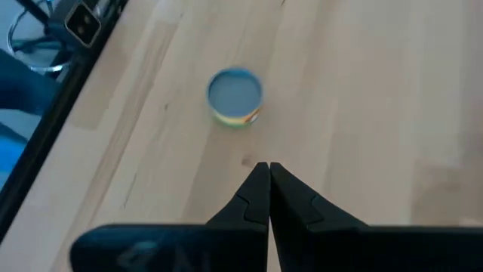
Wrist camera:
Q: For my lab report, what is the width of the small can? Tell me briefly.
A: The width of the small can is 6.3 centimetres.
Q: What's the z-distance of the small can from the camera? Tell me briefly.
A: The small can appears at a camera distance of 28.6 centimetres.
